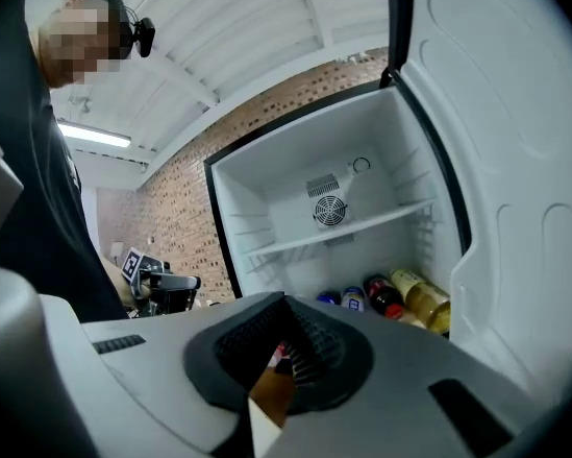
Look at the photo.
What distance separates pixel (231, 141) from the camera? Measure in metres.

1.442 metres.

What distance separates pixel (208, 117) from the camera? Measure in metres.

1.537 metres.

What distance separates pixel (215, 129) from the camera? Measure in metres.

1.509 metres.

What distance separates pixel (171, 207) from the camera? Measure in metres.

1.800 metres.

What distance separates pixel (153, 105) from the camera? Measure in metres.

1.179 metres.

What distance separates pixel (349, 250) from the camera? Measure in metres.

0.420 metres.

